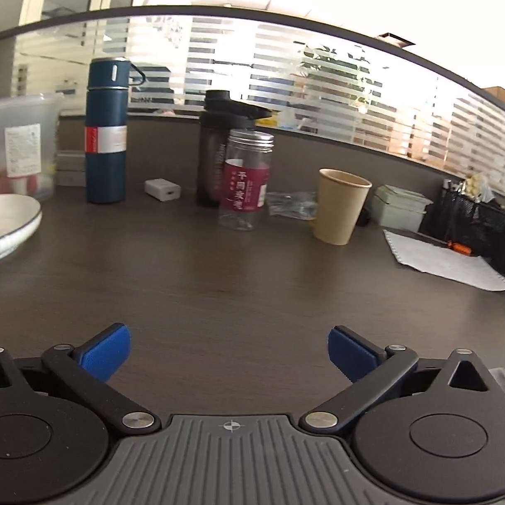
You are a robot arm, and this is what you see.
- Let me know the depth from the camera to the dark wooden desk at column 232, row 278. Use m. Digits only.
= 0.318
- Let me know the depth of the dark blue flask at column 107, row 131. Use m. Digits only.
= 0.405
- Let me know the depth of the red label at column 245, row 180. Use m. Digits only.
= 0.391
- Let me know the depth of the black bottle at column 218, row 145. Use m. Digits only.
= 0.438
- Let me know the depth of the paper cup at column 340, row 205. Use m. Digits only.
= 0.396
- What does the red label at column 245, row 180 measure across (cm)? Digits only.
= 6.0
